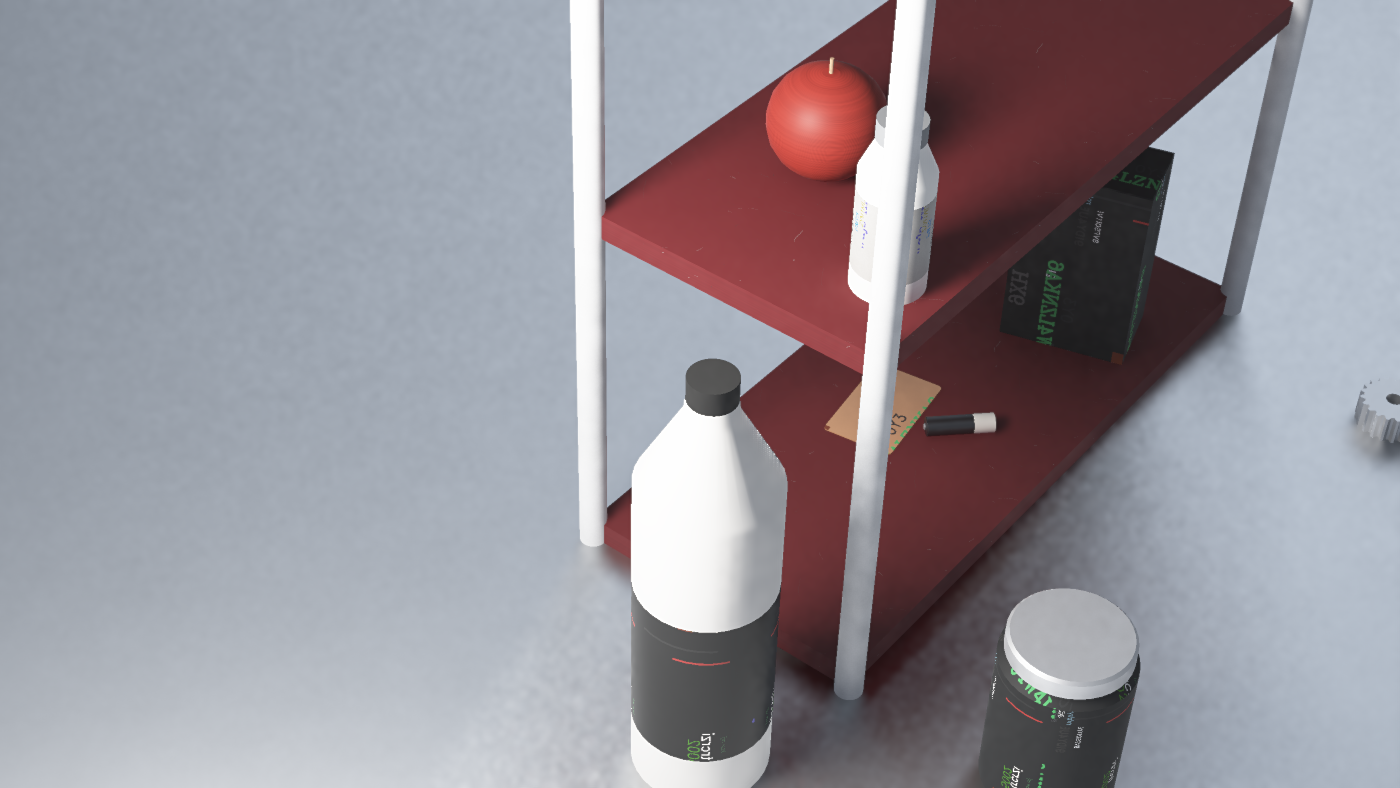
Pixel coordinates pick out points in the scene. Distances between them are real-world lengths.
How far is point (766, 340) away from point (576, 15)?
1.630ft

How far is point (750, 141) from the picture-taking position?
1443 mm

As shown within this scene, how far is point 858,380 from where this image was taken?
1674 mm

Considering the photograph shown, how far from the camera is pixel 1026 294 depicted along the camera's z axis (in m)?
1.687

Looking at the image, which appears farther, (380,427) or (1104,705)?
(380,427)

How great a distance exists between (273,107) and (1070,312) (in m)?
0.722

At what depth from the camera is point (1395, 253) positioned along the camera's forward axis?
1833 millimetres

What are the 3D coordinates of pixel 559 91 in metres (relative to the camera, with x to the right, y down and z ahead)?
(-0.123, -0.265, 1.981)

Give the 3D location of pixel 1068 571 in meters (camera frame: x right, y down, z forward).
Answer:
(0.253, 0.122, 1.556)

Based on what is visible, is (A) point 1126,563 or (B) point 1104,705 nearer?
(B) point 1104,705

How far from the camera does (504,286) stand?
5.825 ft

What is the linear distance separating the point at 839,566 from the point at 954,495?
0.360 ft

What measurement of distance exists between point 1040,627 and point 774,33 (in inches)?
34.23

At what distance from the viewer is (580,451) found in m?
1.510

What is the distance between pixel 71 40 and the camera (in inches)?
79.69

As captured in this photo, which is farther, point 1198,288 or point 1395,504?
point 1198,288

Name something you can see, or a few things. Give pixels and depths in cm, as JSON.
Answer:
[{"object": "jar", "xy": [1060, 693], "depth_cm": 131.1}, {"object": "battery", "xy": [959, 424], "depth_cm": 162.2}]

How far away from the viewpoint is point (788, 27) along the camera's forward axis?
2067 mm
